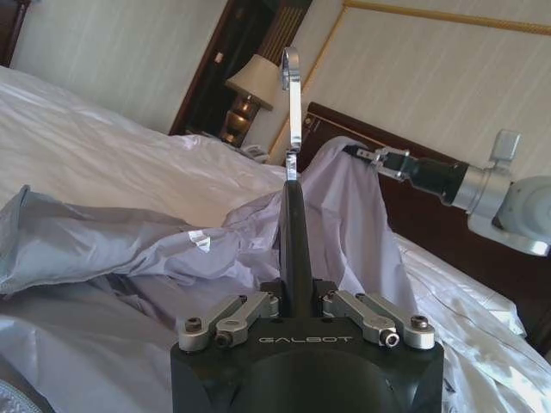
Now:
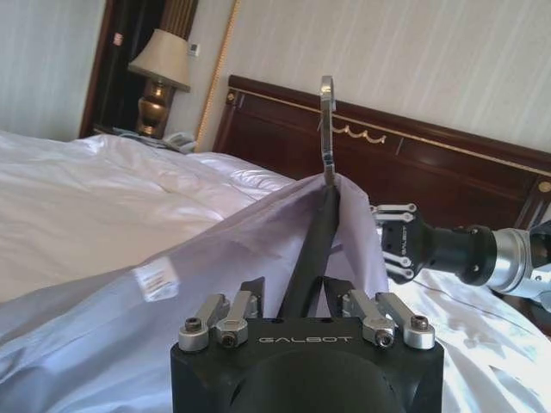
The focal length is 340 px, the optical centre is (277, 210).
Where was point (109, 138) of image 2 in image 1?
[202, 138]
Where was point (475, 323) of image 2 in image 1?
[490, 345]
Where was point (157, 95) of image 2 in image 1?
[244, 109]
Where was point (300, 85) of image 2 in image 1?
[373, 120]
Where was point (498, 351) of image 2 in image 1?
[505, 370]
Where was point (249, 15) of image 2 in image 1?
[338, 52]
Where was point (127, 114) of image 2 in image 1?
[214, 121]
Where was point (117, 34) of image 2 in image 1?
[219, 54]
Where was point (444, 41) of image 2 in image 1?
[521, 100]
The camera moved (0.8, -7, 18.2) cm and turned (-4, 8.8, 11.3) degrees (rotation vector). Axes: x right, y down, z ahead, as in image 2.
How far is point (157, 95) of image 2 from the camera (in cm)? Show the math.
Match in image 1: (244, 109)
Lens distortion: small
With the camera's turn undone = (244, 109) rotated by (4, -8.8, -11.3) degrees = (166, 93)
Disparity in x = 166 - 157 = 9 px, too small to triangulate
Depth by eye ~ 242.8 cm
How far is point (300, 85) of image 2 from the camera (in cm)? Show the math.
Match in image 1: (373, 120)
Lens distortion: small
With the camera's turn undone = (373, 120) rotated by (4, -8.8, -11.3) degrees = (299, 85)
Disparity in x = 299 - 300 = -1 px, too small to triangulate
Depth by eye ~ 212.9 cm
